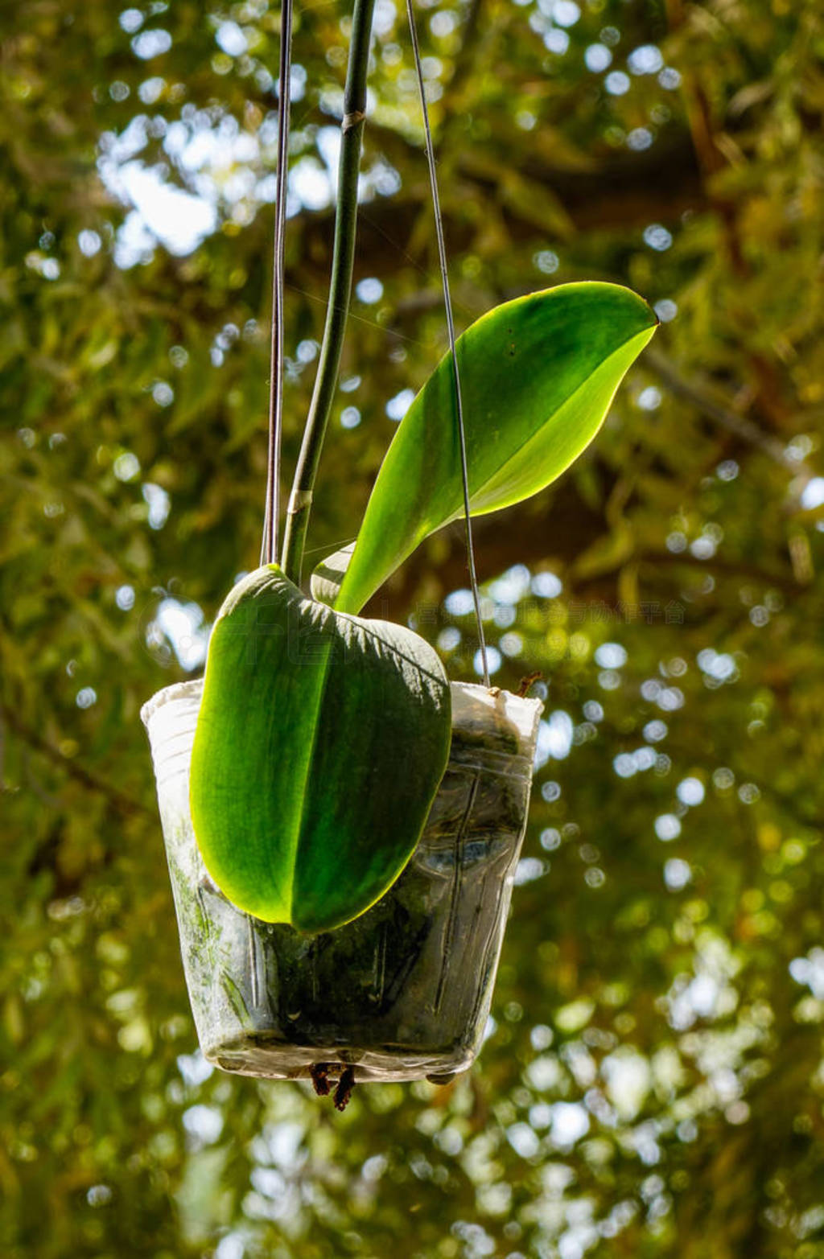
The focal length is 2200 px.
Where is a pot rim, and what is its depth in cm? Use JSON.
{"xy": [454, 685], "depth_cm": 69.2}
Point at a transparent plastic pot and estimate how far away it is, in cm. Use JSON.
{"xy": [376, 957], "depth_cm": 65.7}
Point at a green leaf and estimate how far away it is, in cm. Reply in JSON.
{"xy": [314, 753], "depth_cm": 62.0}
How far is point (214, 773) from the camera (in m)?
0.628
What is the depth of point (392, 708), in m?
0.618
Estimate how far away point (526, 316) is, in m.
0.710
